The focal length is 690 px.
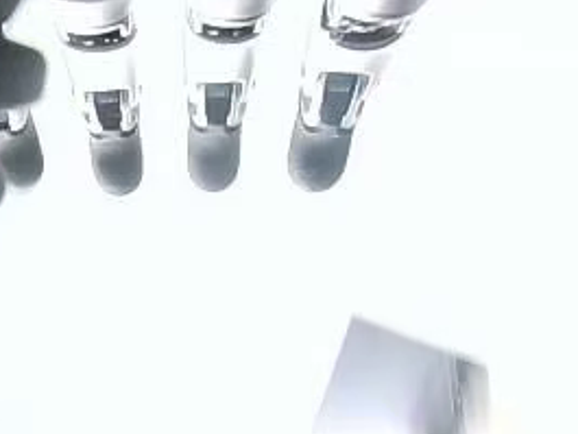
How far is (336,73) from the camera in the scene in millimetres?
163

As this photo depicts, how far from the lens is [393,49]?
6.01 inches

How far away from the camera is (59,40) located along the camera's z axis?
0.133 meters

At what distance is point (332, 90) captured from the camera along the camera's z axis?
17.1 cm

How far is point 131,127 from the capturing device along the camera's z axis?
0.162 metres
